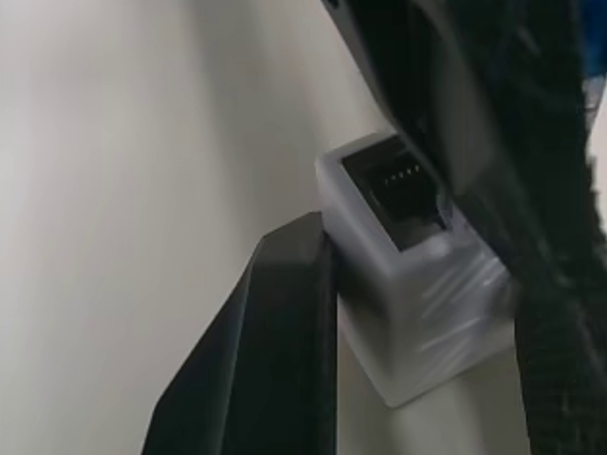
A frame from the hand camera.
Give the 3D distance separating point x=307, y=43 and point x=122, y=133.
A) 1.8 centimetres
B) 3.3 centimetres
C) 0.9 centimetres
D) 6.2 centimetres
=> B
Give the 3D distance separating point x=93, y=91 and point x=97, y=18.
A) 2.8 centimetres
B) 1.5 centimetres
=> B
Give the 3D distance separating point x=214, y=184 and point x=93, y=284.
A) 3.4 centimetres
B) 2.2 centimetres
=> B
